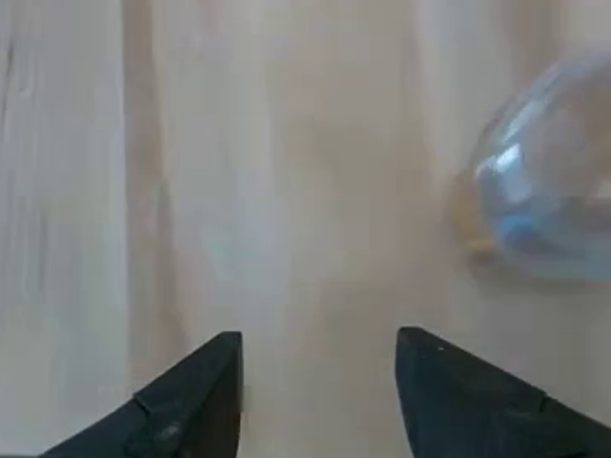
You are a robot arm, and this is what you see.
1. What's the z-distance of the surface at column 545, row 174 from the camera, in cm?
15.4 cm
2. What's the z-distance of the surface at column 351, row 105 from the camera, in cm?
16.5 cm
3. What's the z-distance of the surface at column 562, row 185 from the camera, in cm?
15.3 cm
4. What's the z-distance of the surface at column 87, row 7 from the camera, in cm?
17.5 cm
5. What's the z-distance of the surface at column 215, row 416 from the camera, in cm?
7.7 cm
6. What's the z-distance of the surface at column 473, row 256 from the camera, in cm?
15.6 cm
